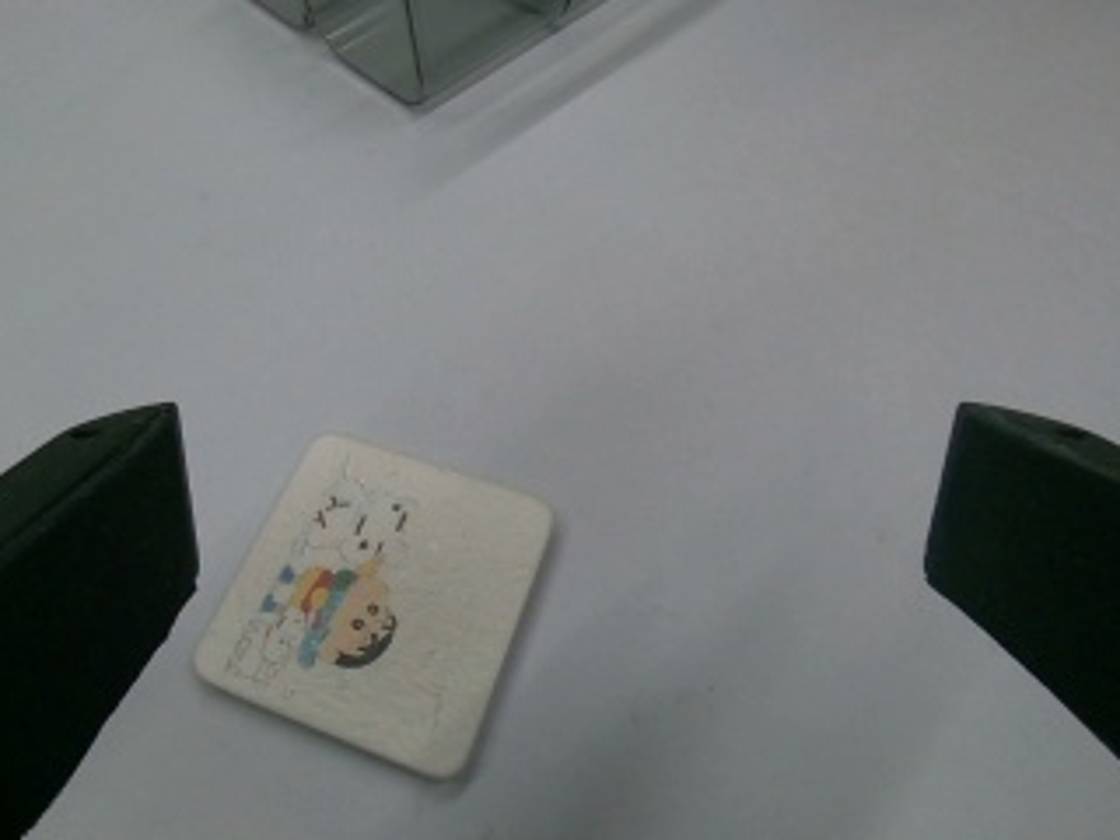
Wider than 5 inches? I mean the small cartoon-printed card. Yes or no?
no
